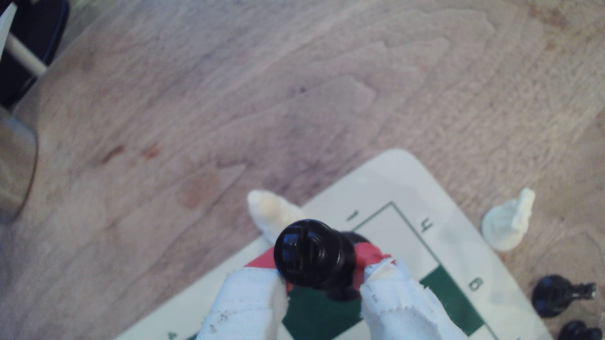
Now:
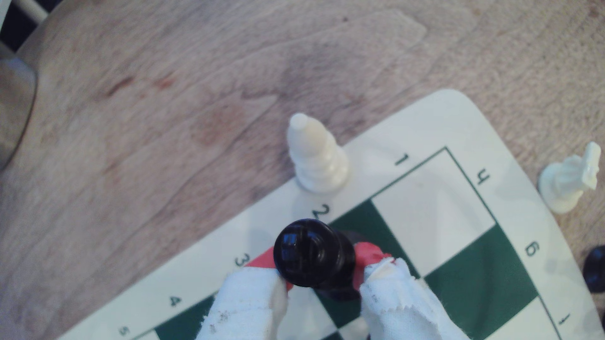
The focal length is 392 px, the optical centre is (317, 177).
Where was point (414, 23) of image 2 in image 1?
[365, 88]
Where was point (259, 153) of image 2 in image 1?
[234, 215]
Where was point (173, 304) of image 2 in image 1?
[171, 338]
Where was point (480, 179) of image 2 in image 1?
[424, 228]
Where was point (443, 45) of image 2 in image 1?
[391, 107]
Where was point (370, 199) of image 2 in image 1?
hidden
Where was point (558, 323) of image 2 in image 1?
out of view
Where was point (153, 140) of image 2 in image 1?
[146, 203]
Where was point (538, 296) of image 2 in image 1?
[484, 324]
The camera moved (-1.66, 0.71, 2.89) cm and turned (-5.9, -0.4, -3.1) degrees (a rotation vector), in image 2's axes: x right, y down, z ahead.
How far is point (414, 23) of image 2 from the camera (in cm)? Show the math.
In image 1: (365, 88)
Lens distortion: too large to triangulate
Depth ≈ 17.1 cm
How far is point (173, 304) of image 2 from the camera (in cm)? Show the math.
In image 1: (171, 338)
Lens distortion: too large to triangulate
Depth ≈ 15.2 cm
